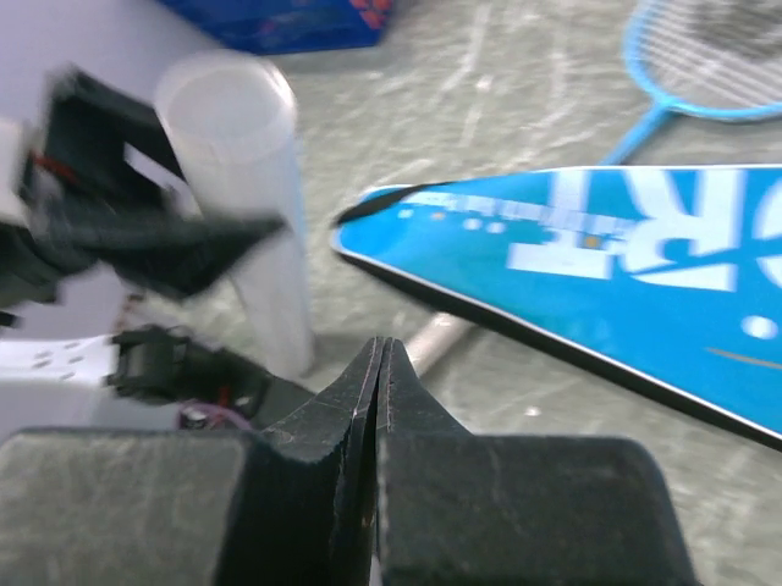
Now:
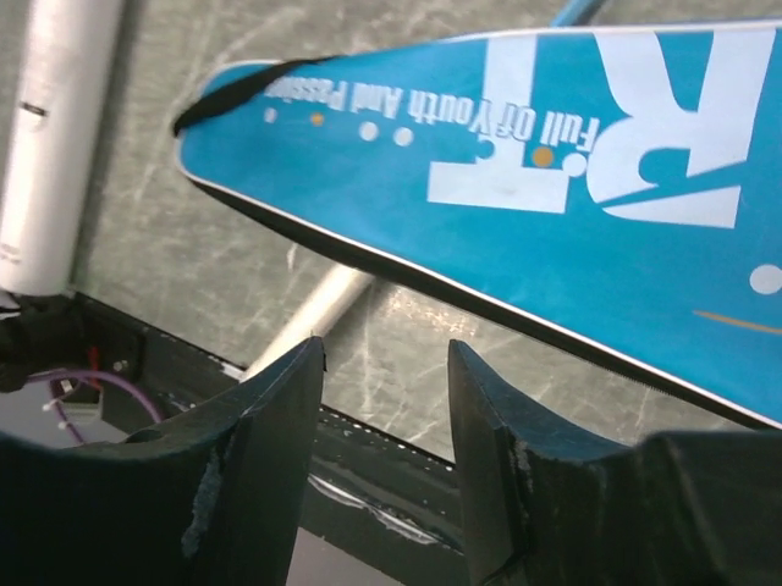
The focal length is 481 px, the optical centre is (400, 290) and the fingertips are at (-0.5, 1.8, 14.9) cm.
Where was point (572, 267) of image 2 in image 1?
[614, 315]
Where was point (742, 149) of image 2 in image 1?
[731, 240]
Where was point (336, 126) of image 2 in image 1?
[449, 220]
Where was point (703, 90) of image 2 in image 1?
[700, 204]
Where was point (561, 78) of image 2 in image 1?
[603, 194]
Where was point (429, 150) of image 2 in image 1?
[513, 236]
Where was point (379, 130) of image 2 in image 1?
[479, 223]
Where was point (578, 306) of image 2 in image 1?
[619, 342]
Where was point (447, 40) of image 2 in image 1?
[527, 172]
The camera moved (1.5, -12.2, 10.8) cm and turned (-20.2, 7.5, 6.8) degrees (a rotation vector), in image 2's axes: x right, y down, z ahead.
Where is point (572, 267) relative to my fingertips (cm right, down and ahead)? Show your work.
In image 1: (614, 315)
Lens distortion: small
Without the rotation = (614, 315) rotated by (20.2, -7.5, -6.8) degrees = (542, 121)
Parallax in y = 121 - 267 = -146 px
Pixels from centre = 121 - 290 = -169 px
Depth = (focal length · move down - pixels from centre · move ahead) / parallax = (481 · (-12.2) - (-169) · 10.8) / (-146) = (-5868.2 - (-1825.2)) / (-146) = -4043 / (-146) = 27.7 cm
Right of the camera = (x - centre x) · depth / focal length = (572 - 400) · 27.7 / 481 = 9.9 cm
Down from the camera = (y - centre y) · depth / focal length = (267 - 290) · 27.7 / 481 = -1.3 cm
Offset = (right, down, depth) - fingertips = (9.9, -1.3, 27.7) - (-0.5, 1.8, 14.9) = (10.4, -3.1, 12.8) cm
Would closing now pinch that exact spot? no
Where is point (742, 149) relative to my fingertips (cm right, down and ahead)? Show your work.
In image 1: (731, 240)
Lens distortion: small
Without the rotation = (731, 240) rotated by (20.2, -7.5, -6.8) degrees = (658, 27)
Parallax in y = 27 - 149 = -122 px
Pixels from centre = 27 - 290 = -263 px
Depth = (focal length · move down - pixels from centre · move ahead) / parallax = (481 · (-12.2) - (-263) · 10.8) / (-122) = (-5868.2 - (-2840.4)) / (-122) = -3027.8 / (-122) = 24.8 cm
Right of the camera ≈ 17.9 cm
Down from the camera ≈ -7.4 cm
Offset = (right, down, depth) - fingertips = (17.9, -7.4, 24.8) - (-0.5, 1.8, 14.9) = (18.4, -9.2, 9.9) cm
Would closing now pinch that exact spot? no
